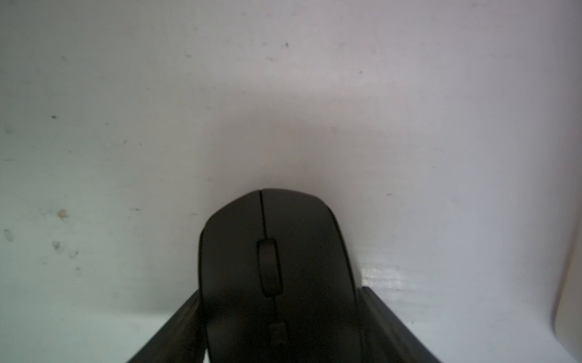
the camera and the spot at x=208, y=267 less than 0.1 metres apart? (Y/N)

Y

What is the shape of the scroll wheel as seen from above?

A narrow, elongated oval

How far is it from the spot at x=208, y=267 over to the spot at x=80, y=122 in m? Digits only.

0.078

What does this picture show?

A black computer mouse sits on a scuffed white surface between two dark gripper fingers, with part of a pale object at the right edge.

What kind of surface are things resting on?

A white surface with small specks and scuffs

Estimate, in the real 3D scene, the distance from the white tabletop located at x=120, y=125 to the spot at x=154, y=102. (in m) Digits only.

0.017

